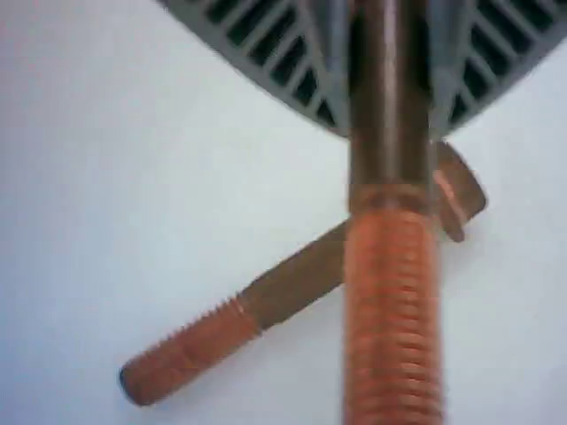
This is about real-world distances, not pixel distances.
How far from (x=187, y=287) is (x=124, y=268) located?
31 mm

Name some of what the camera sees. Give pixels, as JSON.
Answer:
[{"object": "copper bolt", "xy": [392, 292]}]

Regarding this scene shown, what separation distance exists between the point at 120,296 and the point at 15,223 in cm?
5.6

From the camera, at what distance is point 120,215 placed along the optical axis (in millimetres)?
181

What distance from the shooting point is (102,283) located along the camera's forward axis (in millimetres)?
192

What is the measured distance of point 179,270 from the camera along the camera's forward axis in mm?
192

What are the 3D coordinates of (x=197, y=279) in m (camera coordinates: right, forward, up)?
(-0.042, 0.194, -0.032)

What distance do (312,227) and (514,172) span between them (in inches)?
3.52

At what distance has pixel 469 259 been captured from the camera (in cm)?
18.8

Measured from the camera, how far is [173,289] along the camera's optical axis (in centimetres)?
19.5

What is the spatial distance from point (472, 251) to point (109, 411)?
0.20 meters

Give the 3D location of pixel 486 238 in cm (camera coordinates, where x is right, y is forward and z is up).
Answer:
(9.3, 18.4, -1.2)

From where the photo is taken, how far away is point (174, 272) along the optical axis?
0.630 feet

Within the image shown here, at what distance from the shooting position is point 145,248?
18.7cm

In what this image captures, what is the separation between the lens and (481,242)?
185 mm
